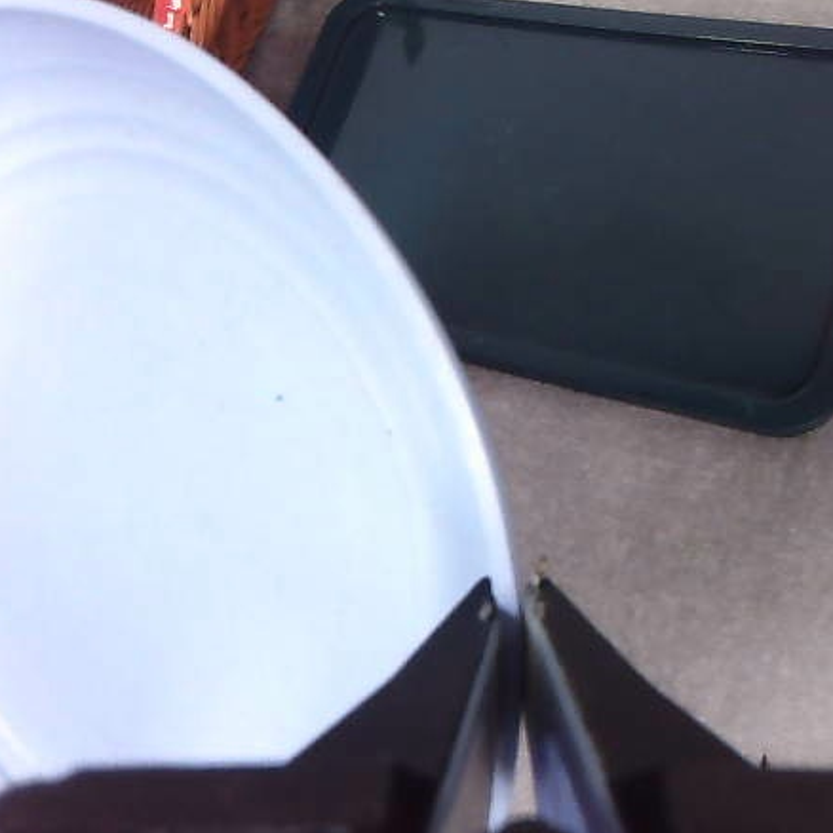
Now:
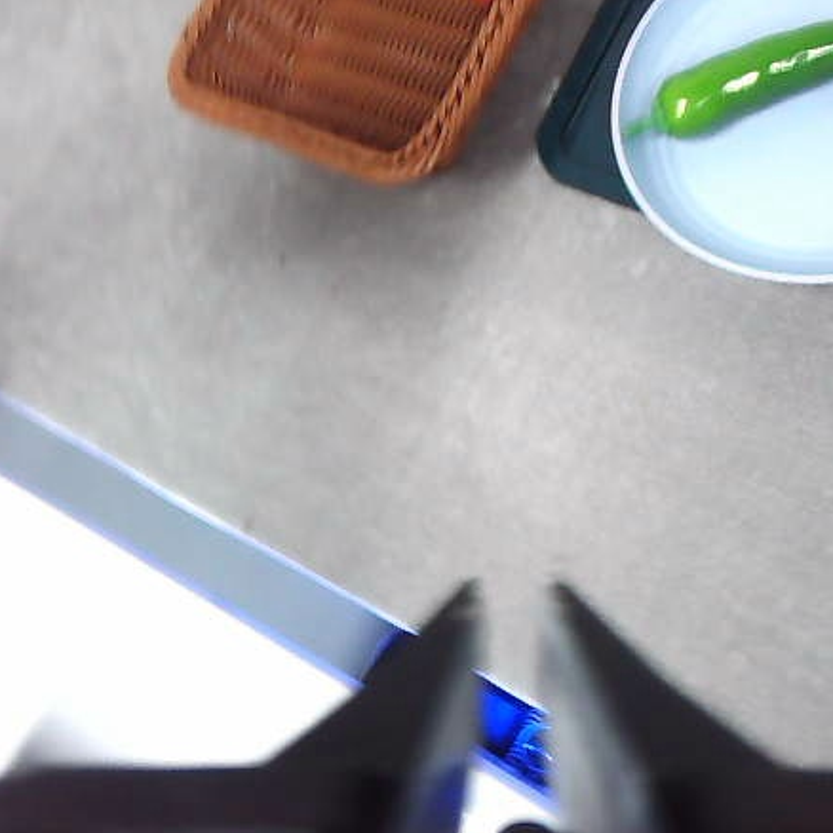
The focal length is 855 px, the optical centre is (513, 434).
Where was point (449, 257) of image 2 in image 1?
hidden
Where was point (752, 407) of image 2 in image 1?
hidden
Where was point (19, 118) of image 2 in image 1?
out of view
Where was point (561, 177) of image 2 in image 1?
hidden
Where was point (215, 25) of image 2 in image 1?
out of view
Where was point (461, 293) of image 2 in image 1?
hidden
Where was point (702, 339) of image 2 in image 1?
hidden
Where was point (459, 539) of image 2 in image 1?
hidden
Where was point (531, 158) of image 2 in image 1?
hidden
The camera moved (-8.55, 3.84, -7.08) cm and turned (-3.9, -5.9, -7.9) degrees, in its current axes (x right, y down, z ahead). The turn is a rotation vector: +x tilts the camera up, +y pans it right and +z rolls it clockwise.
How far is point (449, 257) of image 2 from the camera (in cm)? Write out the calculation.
In image 1: hidden, so can't triangulate
Depth by eye ≈ 47.0 cm
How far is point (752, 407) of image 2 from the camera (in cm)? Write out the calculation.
In image 1: hidden, so can't triangulate
Depth by eye ≈ 39.8 cm
